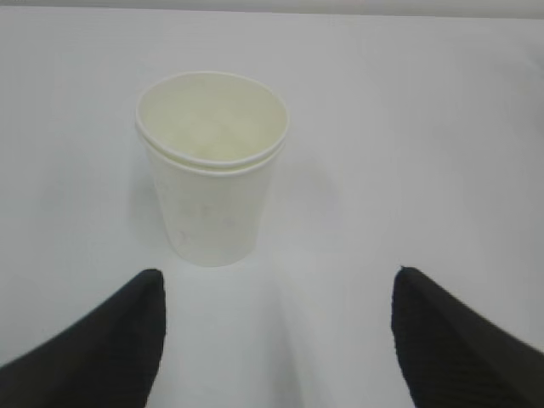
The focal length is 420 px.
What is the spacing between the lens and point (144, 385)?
0.104 m

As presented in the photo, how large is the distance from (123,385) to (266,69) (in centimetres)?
36.1

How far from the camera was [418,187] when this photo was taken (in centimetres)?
31.1

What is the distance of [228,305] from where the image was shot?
0.225 metres

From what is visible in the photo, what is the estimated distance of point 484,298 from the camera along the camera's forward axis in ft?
0.809

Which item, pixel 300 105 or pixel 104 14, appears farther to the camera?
pixel 104 14

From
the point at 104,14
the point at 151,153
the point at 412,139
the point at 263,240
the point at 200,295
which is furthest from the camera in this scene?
the point at 104,14

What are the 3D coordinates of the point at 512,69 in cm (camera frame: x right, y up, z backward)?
(27.0, 13.6, -47.3)

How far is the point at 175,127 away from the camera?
22.5cm

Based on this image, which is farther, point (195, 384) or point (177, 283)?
point (177, 283)

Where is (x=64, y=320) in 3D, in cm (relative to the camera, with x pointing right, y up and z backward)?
(-10.3, -6.4, -20.9)

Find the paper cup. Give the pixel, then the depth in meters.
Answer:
(213, 168), 0.176 meters

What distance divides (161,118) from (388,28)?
0.401 meters

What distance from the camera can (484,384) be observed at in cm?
7.2

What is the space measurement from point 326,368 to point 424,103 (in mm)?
282

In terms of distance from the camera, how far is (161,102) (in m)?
0.210

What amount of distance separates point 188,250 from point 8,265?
9.5 cm

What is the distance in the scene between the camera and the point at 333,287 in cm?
24.0
